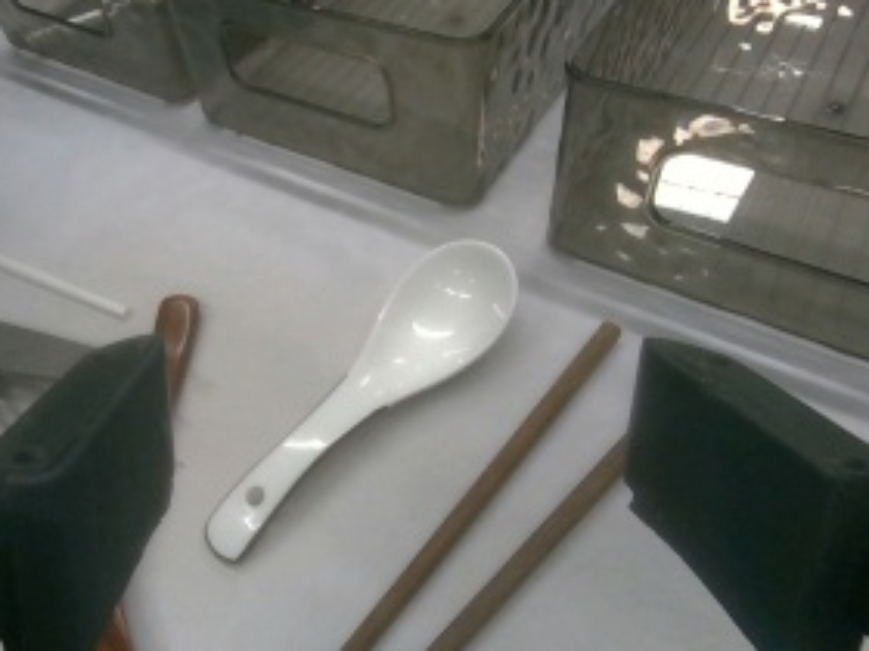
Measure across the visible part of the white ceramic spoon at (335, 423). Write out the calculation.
True size ≈ 14.0 cm
Opposite edges: (212, 547), (504, 255)
Size in the image = √((504 - 212)² + (547 - 255)²) = 413 px
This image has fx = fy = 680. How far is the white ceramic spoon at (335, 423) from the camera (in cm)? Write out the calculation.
Depth = focal length · true size / size in the image = 680 · 14.0 / 413 = 23.1 cm
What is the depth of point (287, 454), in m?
0.217
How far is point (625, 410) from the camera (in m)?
0.218
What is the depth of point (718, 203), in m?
0.260
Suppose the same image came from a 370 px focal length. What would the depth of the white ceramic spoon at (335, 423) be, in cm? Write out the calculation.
Depth = focal length · true size / size in the image = 370 · 14.0 / 413 = 12.5 cm
